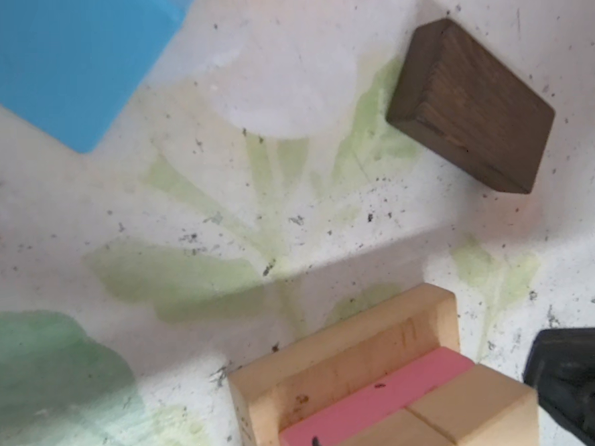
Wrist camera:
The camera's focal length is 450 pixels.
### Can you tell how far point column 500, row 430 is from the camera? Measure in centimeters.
10.7cm

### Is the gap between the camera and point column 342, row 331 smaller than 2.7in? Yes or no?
No

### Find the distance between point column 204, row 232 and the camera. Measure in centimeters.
11.8cm

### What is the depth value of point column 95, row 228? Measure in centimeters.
10.6cm

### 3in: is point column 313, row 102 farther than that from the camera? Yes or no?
Yes

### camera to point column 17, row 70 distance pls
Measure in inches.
3.5in

